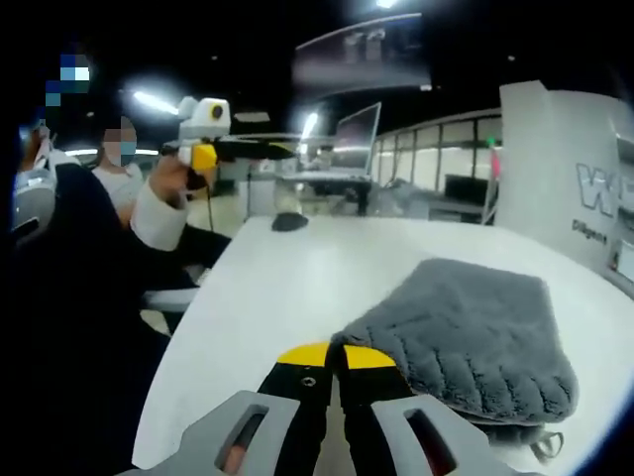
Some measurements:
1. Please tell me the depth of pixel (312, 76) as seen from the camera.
25.5in
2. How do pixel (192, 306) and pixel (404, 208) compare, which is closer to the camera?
pixel (192, 306)
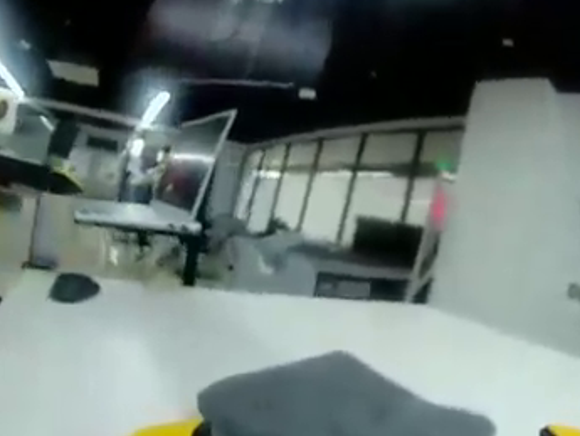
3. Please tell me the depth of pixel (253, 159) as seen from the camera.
239.3in
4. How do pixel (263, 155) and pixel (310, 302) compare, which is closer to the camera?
pixel (310, 302)
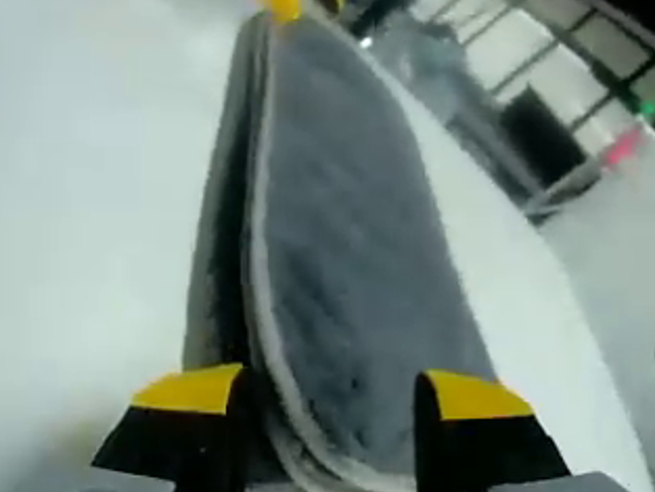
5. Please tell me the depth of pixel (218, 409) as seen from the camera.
3.5in
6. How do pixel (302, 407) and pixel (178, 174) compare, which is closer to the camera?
pixel (302, 407)
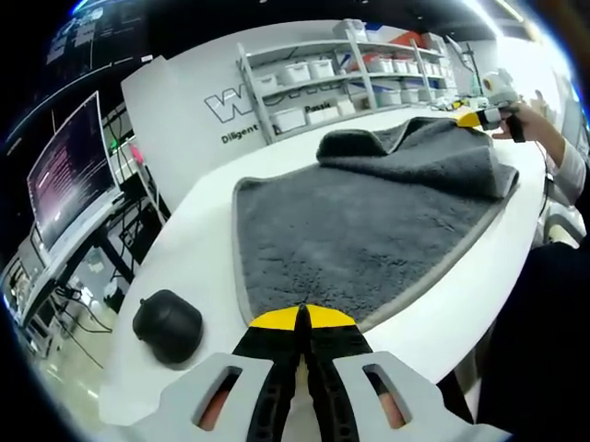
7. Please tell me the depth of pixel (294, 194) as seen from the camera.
10.8in
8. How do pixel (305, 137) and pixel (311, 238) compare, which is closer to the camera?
pixel (311, 238)
